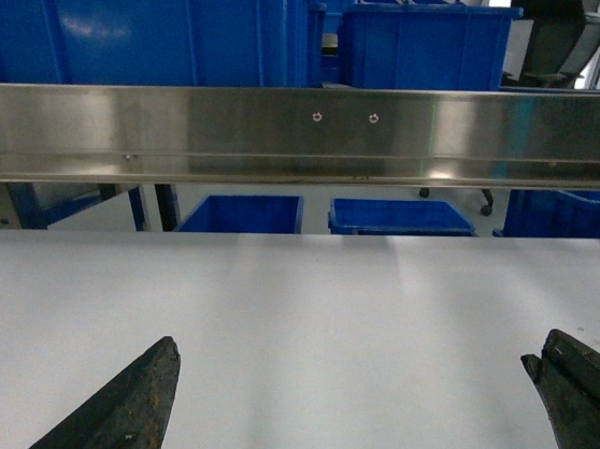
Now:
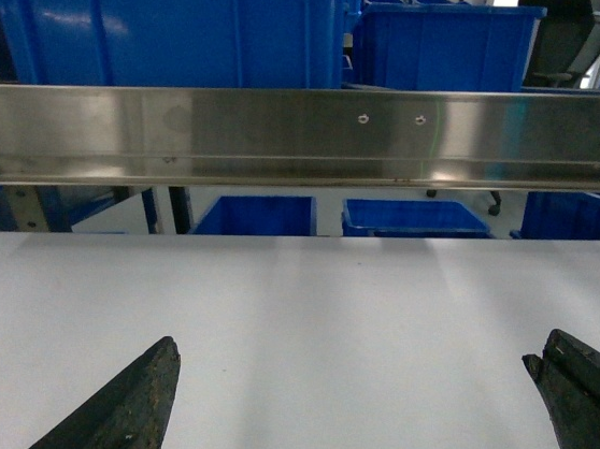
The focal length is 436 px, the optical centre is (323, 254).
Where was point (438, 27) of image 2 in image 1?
[415, 27]
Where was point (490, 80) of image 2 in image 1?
[468, 79]
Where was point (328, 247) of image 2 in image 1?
[291, 244]
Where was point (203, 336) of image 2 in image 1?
[154, 330]
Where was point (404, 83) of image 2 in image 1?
[383, 82]
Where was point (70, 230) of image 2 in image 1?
[45, 227]
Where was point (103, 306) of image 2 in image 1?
[60, 301]
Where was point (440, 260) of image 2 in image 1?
[399, 257]
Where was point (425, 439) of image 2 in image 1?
[356, 431]
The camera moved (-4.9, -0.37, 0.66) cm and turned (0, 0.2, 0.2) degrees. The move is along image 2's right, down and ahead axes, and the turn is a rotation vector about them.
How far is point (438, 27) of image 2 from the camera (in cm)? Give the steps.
Same point in image 1: (415, 27)
Lens distortion: small
Without the rotation = (415, 27) rotated by (0, -0.2, -0.2) degrees = (413, 27)
Parallax in x = 413 - 438 = -25 px
Pixels from centre = 413 - 323 = 90 px
Depth = (focal length × move right - pixels from centre × move ahead) / parallax = (436 × (-4.9) - 90 × 0.66) / (-25) = (-2136.4 - 59.4) / (-25) = -2195.8 / (-25) = 87.8 cm
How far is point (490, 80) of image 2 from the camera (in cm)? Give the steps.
Same point in image 1: (468, 79)
Lens distortion: small
Without the rotation = (468, 79) rotated by (0, -0.2, -0.2) degrees = (466, 79)
Parallax in x = 466 - 490 = -24 px
Pixels from centre = 466 - 323 = 143 px
Depth = (focal length × move right - pixels from centre × move ahead) / parallax = (436 × (-4.9) - 143 × 0.66) / (-24) = (-2136.4 - 94.38) / (-24) = -2230.78 / (-24) = 92.9 cm
